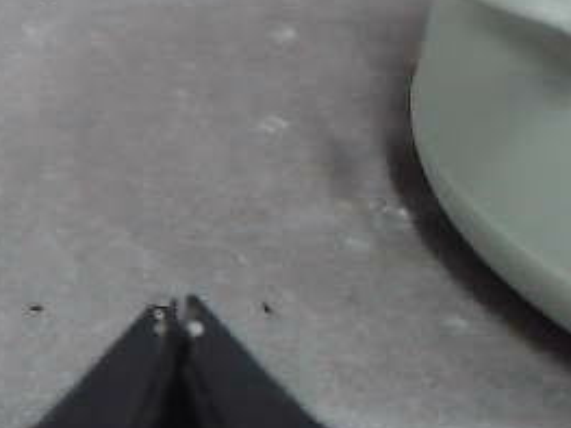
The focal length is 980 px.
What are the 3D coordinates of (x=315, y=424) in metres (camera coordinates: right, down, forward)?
(0.003, 0.020, 0.098)

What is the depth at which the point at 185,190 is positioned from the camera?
0.36m

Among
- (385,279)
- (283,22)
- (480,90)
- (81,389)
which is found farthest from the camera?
(283,22)

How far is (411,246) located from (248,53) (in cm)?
14.9

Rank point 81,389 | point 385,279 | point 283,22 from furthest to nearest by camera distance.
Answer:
point 283,22 > point 385,279 > point 81,389

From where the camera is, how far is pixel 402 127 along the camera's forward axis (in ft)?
1.35

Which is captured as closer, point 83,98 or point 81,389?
point 81,389

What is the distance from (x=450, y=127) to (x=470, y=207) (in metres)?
0.03

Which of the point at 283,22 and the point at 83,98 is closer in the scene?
the point at 83,98

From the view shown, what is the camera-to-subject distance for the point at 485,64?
0.29 metres

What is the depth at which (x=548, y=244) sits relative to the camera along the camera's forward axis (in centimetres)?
28.4

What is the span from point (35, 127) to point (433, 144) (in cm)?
16.0

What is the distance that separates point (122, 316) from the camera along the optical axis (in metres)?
0.31

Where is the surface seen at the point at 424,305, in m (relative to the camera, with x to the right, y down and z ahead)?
(0.044, 0.029, 0.324)

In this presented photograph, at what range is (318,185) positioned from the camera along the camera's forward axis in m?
0.37

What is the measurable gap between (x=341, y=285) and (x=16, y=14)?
0.24 metres

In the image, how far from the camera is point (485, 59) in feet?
0.93

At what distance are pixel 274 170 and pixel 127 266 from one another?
80 millimetres

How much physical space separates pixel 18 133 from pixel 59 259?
8.1 centimetres

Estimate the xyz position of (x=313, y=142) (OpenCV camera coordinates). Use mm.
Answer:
(11, -29, 396)

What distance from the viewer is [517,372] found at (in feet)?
1.00

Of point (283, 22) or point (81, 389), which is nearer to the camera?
point (81, 389)

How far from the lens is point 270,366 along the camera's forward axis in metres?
0.30
